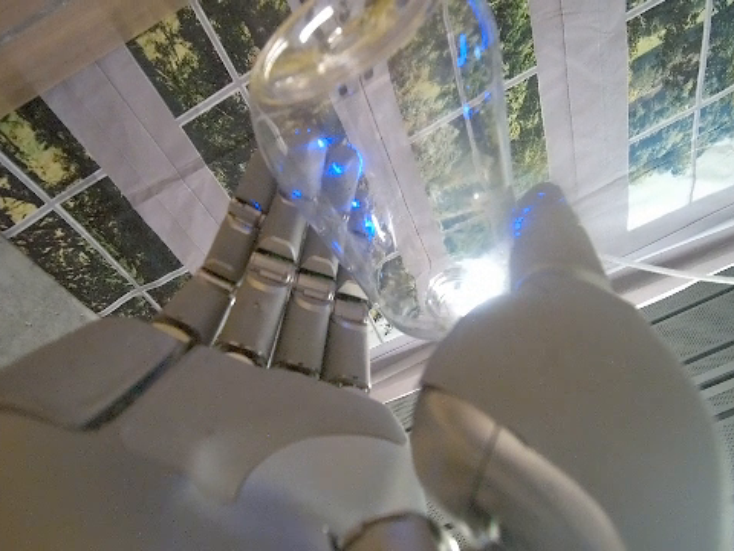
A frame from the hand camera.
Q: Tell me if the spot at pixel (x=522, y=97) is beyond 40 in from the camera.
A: No.
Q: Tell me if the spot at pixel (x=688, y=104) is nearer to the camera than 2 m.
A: Yes.
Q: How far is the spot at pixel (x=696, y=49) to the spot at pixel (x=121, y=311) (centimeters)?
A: Roughly 115.4 cm.
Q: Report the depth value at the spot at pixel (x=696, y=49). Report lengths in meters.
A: That's 0.624 m.
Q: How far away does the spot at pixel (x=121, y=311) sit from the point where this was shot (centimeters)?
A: Maybe 69.0 cm.
